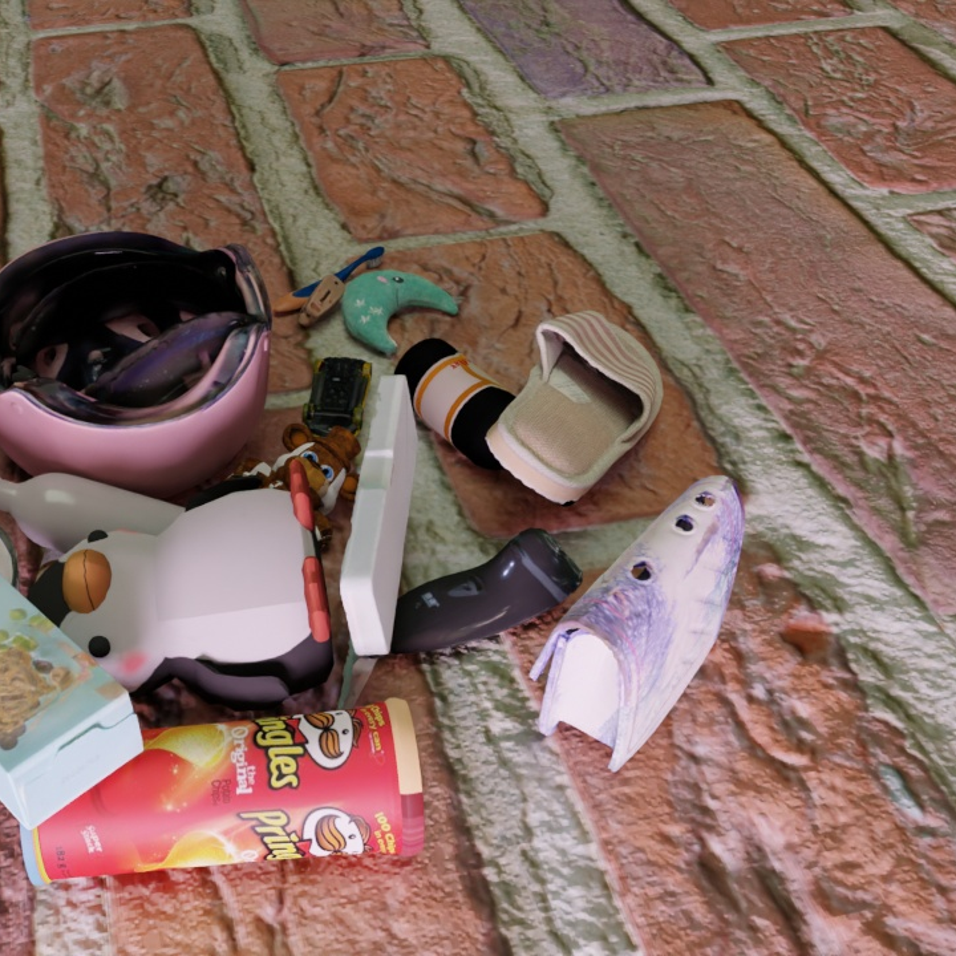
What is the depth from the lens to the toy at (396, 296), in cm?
107.5
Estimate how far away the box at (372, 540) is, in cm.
78.7
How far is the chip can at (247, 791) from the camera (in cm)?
68.2
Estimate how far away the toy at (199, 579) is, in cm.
75.4
